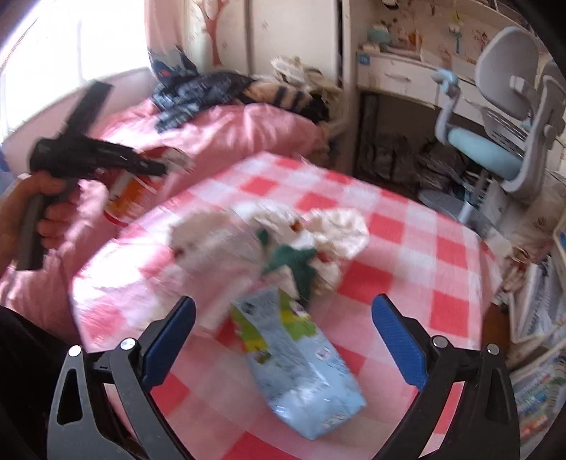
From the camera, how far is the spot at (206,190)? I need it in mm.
I'd estimate 370 mm.
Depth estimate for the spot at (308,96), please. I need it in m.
Approximately 0.672 m.
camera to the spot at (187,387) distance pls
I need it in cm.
Around 14.4 cm.
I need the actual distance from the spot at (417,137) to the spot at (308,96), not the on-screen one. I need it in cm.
It comes to 104.0 cm.
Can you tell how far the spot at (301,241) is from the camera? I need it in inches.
Depth: 9.3 in.
